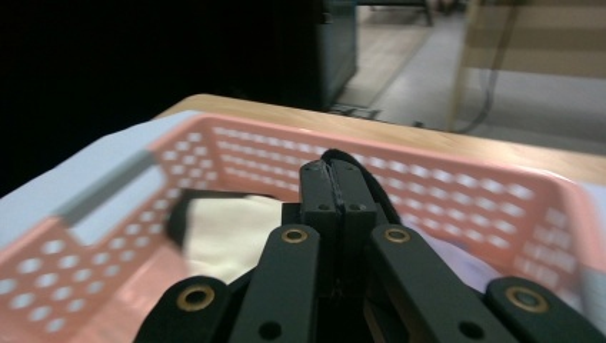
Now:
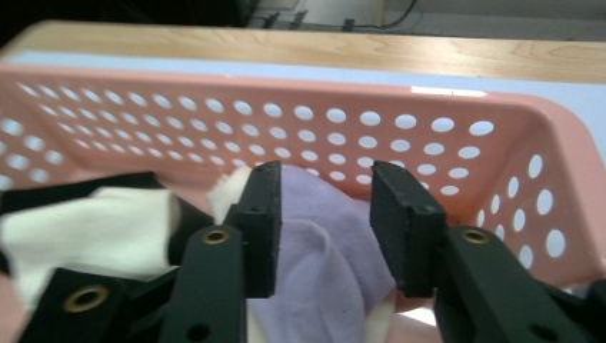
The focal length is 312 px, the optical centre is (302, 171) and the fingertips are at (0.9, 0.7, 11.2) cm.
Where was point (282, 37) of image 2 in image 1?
[371, 125]
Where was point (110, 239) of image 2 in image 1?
[251, 226]
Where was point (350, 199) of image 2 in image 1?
[431, 237]
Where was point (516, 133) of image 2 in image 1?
[545, 198]
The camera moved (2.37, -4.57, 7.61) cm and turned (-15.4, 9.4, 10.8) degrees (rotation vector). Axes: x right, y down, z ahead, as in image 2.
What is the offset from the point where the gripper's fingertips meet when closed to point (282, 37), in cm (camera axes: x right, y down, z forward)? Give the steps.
Same point in image 1: (371, 125)
Lens distortion: small
With the camera's turn undone = (371, 125) rotated by (15.4, -9.4, -10.8) degrees = (304, 27)
Parallax in x = 304 - 282 = 22 px
Pixels from centre = 304 - 302 = 2 px
Depth = (focal length * move right - pixels from centre * move ahead) / parallax = (312 * 2.37 - 2 * 7.61) / 22 = (739.44 - 15.22) / 22 = 724.22 / 22 = 32.9 cm
Right of the camera = (x - centre x) * depth / focal length = (282 - 302) * 32.9 / 312 = -2.1 cm
Down from the camera = (y - centre y) * depth / focal length = (37 - 171) * 32.9 / 312 = -14.1 cm
Offset = (right, down, depth) - fingertips = (-2.1, -14.1, 32.9) - (0.9, 0.7, 11.2) = (-3.0, -14.8, 21.7) cm
Between the fingers? no
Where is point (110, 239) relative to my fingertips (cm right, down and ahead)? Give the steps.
Same point in image 1: (251, 226)
Lens distortion: small
With the camera's turn undone = (251, 226) rotated by (15.4, -9.4, -10.8) degrees = (201, 156)
Parallax in x = 201 - 110 = 91 px
Pixels from centre = 201 - 302 = -101 px
Depth = (focal length * move right - pixels from centre * move ahead) / parallax = (312 * 2.37 - (-101) * 7.61) / 91 = (739.44 - (-768.61)) / 91 = 1508.05 / 91 = 16.6 cm
Right of the camera = (x - centre x) * depth / focal length = (110 - 302) * 16.6 / 312 = -10.2 cm
Down from the camera = (y - centre y) * depth / focal length = (239 - 171) * 16.6 / 312 = 3.6 cm
Offset = (right, down, depth) - fingertips = (-10.2, 3.6, 16.6) - (0.9, 0.7, 11.2) = (-11.1, 2.9, 5.4) cm
Between the fingers? no
